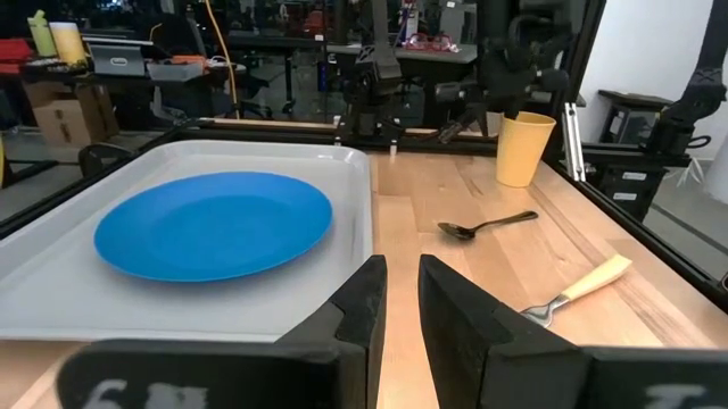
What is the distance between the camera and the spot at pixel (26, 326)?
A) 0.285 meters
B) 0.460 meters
A)
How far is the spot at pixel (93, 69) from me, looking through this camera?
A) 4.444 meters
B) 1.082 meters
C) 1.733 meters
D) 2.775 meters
C)
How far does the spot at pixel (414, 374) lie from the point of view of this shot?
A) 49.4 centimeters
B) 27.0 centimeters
B)
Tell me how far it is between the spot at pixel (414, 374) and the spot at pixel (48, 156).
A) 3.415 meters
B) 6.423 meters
A)
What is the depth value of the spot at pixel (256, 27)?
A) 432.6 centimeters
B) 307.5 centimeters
B)
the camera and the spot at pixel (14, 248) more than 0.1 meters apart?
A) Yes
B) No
A)
